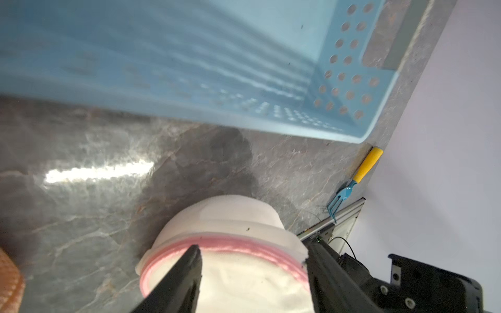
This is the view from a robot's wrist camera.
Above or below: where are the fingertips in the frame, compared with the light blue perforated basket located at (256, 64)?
below
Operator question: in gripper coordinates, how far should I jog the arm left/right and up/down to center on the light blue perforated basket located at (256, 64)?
0.004 m right; 0.084 m up
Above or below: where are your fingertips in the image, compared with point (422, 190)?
below
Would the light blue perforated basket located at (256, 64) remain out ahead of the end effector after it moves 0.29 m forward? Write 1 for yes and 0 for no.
0
